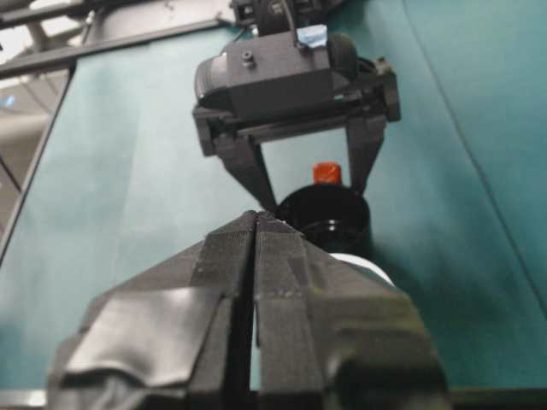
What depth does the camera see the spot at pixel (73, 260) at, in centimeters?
Estimated at 50.0 centimeters.
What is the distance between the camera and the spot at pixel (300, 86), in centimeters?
Close to 28.9 centimeters.
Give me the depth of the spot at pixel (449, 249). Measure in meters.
0.423 meters.
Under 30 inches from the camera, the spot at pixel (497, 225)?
Yes
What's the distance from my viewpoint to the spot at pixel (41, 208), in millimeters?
Approximately 563 millimeters.
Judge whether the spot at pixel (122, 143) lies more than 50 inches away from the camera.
No
